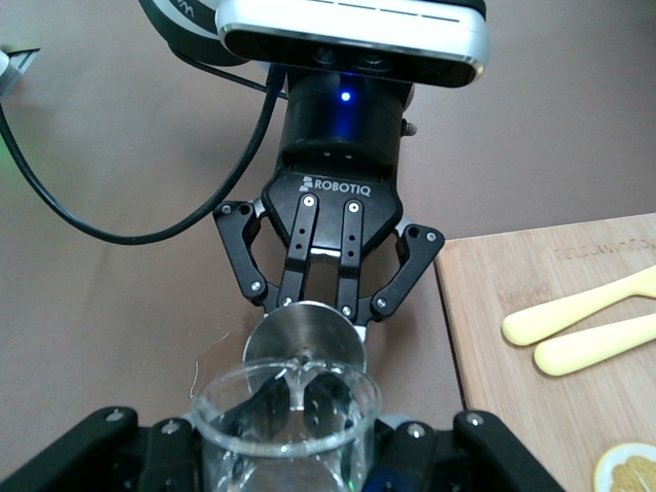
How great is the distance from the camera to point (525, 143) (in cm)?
38.5

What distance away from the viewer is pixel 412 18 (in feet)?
0.543

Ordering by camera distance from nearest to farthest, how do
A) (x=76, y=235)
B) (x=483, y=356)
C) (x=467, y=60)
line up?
1. (x=467, y=60)
2. (x=483, y=356)
3. (x=76, y=235)

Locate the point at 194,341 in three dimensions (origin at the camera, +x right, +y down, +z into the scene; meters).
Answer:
(-0.112, 0.080, 0.334)

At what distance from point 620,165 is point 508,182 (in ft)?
0.323

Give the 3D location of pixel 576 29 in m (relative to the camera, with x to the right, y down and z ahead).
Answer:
(0.293, -0.256, 0.465)

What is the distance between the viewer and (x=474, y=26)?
167 mm

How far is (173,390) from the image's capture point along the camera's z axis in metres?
0.314

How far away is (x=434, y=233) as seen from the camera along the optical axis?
0.218 m

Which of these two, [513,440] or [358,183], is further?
[358,183]

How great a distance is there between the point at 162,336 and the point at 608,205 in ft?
1.300

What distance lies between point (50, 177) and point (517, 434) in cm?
55.7

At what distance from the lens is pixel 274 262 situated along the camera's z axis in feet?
1.190

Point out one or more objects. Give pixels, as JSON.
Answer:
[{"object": "glass", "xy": [286, 421]}]

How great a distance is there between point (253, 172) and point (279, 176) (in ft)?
0.702

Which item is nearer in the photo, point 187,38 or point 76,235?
point 187,38

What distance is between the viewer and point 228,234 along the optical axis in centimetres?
21.3

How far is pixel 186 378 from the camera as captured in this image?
0.318 meters
